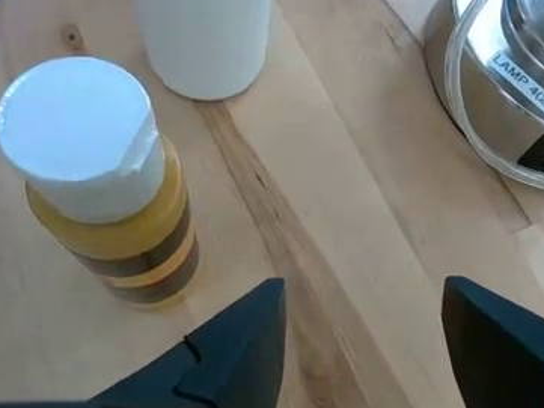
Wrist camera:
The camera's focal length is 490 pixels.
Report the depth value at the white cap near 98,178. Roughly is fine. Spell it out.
Nine centimetres.
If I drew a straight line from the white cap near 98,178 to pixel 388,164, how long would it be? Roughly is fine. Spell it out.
Fourteen centimetres.
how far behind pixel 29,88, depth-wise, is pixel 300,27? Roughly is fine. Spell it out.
Fourteen centimetres.
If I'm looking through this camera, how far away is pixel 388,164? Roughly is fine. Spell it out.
Twenty-one centimetres.
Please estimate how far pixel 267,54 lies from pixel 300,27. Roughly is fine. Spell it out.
Two centimetres.
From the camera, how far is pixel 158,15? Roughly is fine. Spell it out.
Eighteen centimetres.
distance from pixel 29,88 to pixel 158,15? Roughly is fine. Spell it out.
Nine centimetres.
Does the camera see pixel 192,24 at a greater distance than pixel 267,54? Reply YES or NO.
NO.
